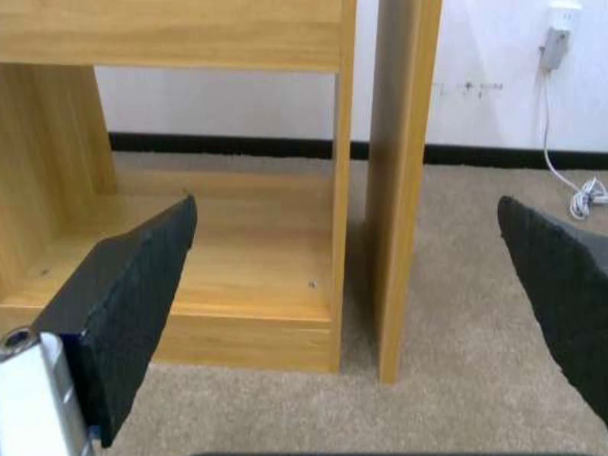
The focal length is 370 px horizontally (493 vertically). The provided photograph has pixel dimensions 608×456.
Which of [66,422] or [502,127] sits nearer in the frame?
[66,422]

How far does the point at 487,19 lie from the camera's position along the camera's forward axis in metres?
0.987

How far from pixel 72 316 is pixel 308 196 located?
31.23 inches

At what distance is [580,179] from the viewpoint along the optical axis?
109.8 cm

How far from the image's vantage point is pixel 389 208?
21.55 inches

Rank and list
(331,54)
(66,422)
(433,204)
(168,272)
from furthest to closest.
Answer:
1. (433,204)
2. (331,54)
3. (168,272)
4. (66,422)

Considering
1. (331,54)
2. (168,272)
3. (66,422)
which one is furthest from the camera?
(331,54)

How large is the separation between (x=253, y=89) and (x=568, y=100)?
94.9 centimetres

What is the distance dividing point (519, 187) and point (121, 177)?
3.587 ft

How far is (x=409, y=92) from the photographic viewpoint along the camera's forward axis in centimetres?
44.2

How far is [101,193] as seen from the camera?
0.872 m

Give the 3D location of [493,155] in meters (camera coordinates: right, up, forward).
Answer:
(0.597, 0.171, 1.138)

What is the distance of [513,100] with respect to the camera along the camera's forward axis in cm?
106.9

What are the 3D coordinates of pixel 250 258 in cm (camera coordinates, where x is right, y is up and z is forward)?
(-10.2, -4.4, 71.4)

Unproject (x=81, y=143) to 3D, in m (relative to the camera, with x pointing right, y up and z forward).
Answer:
(-0.491, 0.139, 0.827)

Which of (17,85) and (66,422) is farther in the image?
(17,85)

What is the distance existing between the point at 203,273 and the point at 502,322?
0.585 metres

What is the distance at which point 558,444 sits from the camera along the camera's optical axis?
21.89 inches

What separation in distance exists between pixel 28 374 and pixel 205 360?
0.624 metres

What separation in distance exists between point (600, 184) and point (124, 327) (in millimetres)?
1293

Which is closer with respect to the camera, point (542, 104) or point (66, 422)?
point (66, 422)

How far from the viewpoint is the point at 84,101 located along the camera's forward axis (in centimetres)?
83.3

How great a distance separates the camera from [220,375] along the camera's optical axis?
65.0 centimetres
